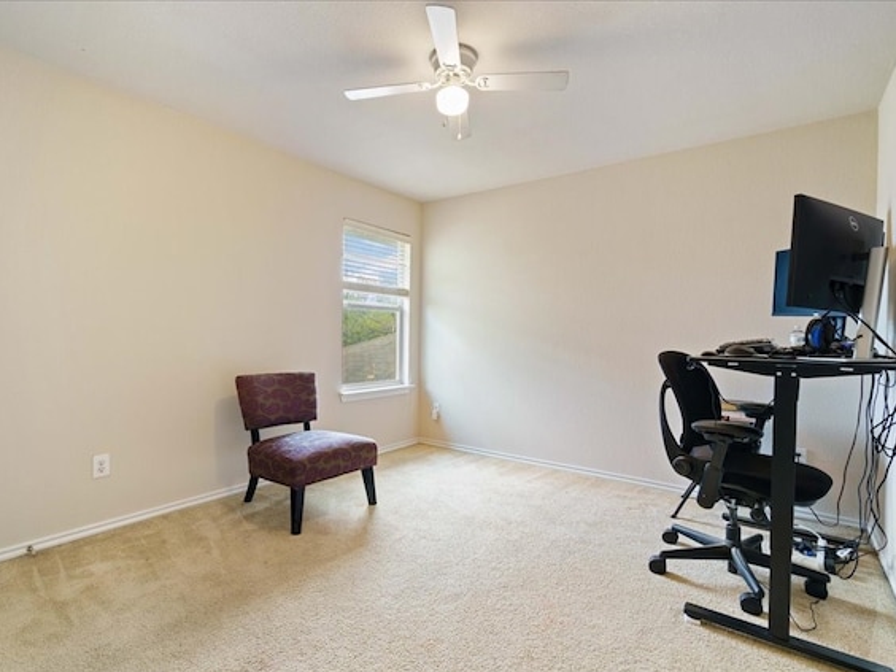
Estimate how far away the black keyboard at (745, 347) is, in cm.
192.2
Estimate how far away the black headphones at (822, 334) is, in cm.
204.7
